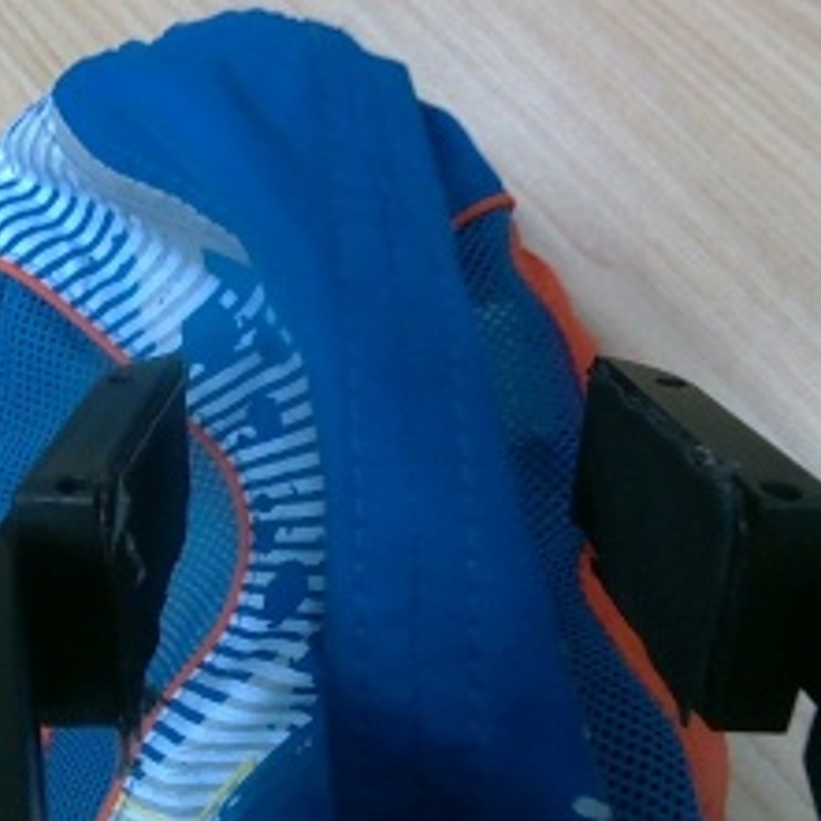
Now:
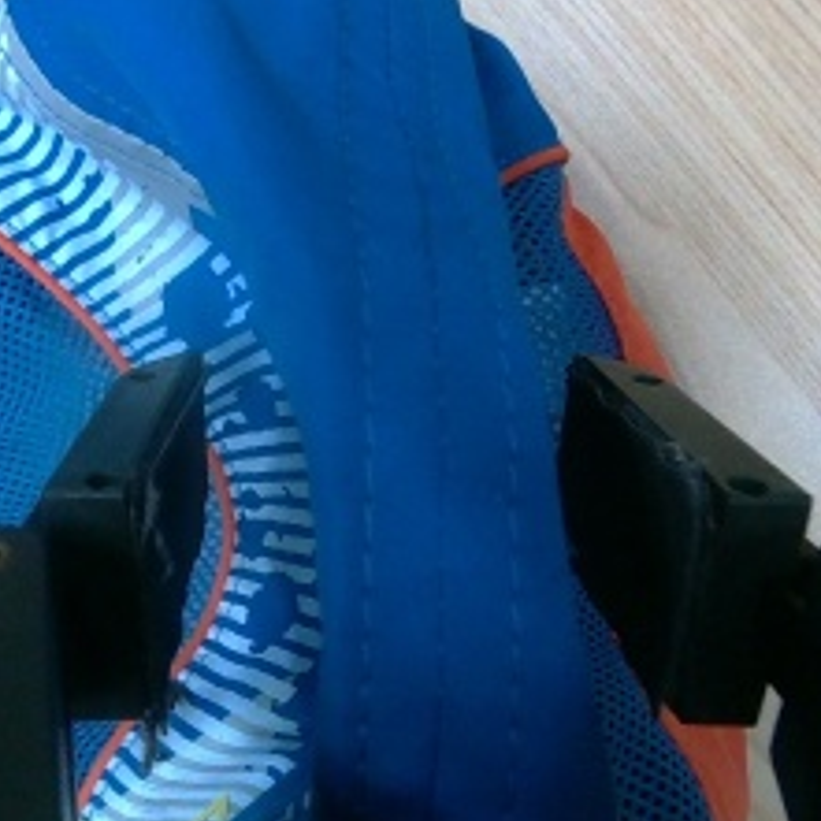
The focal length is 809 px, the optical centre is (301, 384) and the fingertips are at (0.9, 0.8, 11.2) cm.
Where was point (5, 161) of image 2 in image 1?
[46, 228]
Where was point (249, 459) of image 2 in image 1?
[261, 467]
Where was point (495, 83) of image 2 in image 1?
[447, 146]
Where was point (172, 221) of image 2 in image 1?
[188, 265]
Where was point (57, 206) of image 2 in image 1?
[90, 262]
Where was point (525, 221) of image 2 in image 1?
[479, 251]
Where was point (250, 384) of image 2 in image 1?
[258, 400]
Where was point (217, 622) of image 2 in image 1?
[237, 610]
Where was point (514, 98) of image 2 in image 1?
[465, 158]
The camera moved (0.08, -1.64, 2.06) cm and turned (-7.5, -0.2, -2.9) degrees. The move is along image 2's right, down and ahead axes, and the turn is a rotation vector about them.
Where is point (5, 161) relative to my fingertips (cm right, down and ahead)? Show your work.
Same point in image 1: (46, 228)
Lens distortion: small
Corrected for the turn = (46, 228) rotated by (7.5, 0.2, 2.9) degrees = (51, 102)
Disparity in y = 102 − 161 = -59 px
Pixels from centre = 102 − 384 = -282 px
Depth = (focal length × move down − pixels from centre × move ahead) / disparity = (809 × (-1.64) − (-282) × 2.06) / (-59) = (-1326.76 − (-580.92)) / (-59) = -745.84 / (-59) = 12.6 cm
Right of the camera = (x − centre x) × depth / focal length = (5 − 301) × 12.6 / 809 = -4.6 cm
Down from the camera = (y − centre y) × depth / focal length = (161 − 384) × 12.6 / 809 = -3.5 cm
From the fingertips = (right, down, depth) − fingertips = (-4.6, -3.5, 12.6) − (0.9, 0.8, 11.2) = (-5.5, -4.3, 1.4) cm
Between the fingers? no
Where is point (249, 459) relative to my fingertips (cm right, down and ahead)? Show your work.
Same point in image 1: (261, 467)
Lens distortion: small
Corrected for the turn = (261, 467) rotated by (7.5, 0.2, 2.9) degrees = (263, 359)
Disparity in y = 359 − 459 = -100 px
Pixels from centre = 359 − 384 = -25 px
Depth = (focal length × move down − pixels from centre × move ahead) / disparity = (809 × (-1.64) − (-25) × 2.06) / (-100) = (-1326.76 − (-51.5)) / (-100) = -1275.26 / (-100) = 12.8 cm
Right of the camera = (x − centre x) × depth / focal length = (249 − 301) × 12.8 / 809 = -0.8 cm
Down from the camera = (y − centre y) × depth / focal length = (459 − 384) × 12.8 / 809 = 1.2 cm
From the fingertips = (right, down, depth) − fingertips = (-0.8, 1.2, 12.8) − (0.9, 0.8, 11.2) = (-1.7, 0.4, 1.6) cm
Between the fingers? maybe
